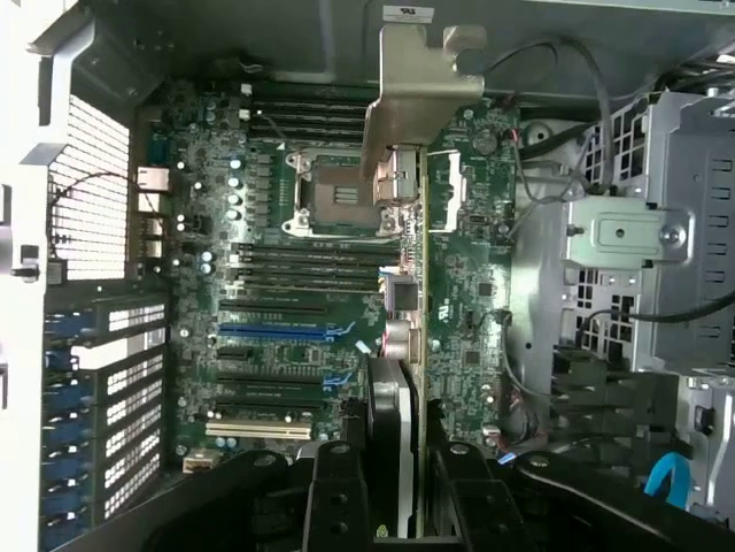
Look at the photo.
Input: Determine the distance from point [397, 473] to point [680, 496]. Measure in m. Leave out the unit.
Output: 0.242
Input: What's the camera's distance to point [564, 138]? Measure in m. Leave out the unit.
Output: 0.398
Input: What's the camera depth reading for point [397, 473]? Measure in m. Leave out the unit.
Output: 0.121
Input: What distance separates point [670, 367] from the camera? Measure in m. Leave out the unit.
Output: 0.290
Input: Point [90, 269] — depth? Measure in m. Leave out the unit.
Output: 0.296
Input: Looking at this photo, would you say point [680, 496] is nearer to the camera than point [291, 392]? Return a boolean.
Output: true
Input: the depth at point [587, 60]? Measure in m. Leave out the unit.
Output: 0.295
